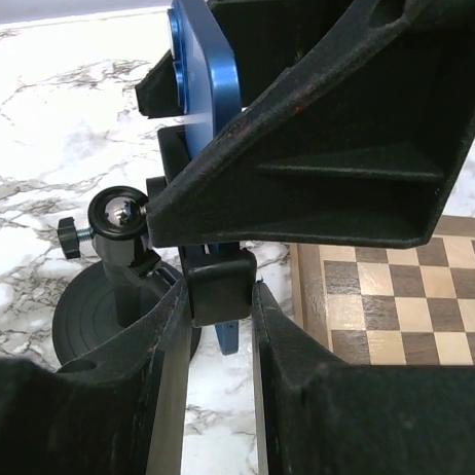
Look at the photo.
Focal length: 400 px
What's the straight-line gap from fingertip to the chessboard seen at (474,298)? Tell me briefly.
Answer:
That's about 0.304 m.
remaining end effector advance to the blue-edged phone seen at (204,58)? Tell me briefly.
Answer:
About 0.019 m, forward only.
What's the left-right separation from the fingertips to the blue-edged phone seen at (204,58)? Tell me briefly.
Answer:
It comes to 0.003 m to the left.
